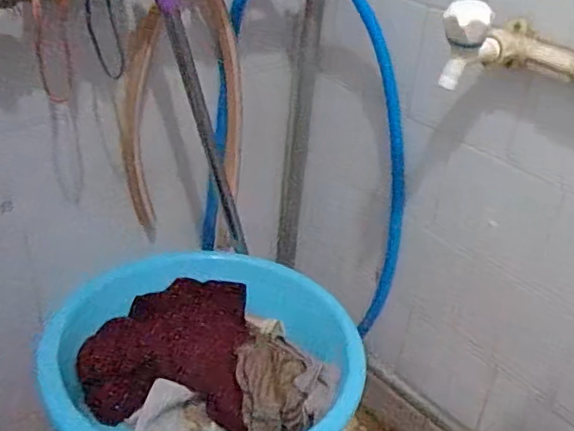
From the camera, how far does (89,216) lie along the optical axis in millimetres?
792

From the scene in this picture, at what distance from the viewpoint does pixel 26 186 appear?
0.69 metres

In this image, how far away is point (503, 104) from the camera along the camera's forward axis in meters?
0.63

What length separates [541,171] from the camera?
63.7cm

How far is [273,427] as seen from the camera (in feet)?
2.17

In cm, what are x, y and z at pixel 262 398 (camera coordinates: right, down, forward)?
(-2.5, 20.1, 66.1)

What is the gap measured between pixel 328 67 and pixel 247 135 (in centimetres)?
15.5

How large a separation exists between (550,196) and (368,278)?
359mm

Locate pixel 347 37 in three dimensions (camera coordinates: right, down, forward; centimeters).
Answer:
(8.7, -25.2, 77.3)

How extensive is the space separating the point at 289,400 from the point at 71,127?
0.40 metres

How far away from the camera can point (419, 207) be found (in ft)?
2.56

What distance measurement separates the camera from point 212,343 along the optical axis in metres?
0.77

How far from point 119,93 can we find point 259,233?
34.5cm

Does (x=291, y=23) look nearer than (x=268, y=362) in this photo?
No

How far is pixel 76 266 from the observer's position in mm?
832

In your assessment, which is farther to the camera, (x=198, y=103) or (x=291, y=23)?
(x=291, y=23)

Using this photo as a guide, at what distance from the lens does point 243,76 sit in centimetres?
78.2

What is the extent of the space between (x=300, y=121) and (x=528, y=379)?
488mm

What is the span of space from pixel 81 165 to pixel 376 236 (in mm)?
447

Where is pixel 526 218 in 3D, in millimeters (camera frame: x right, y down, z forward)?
(294, 2, 678)
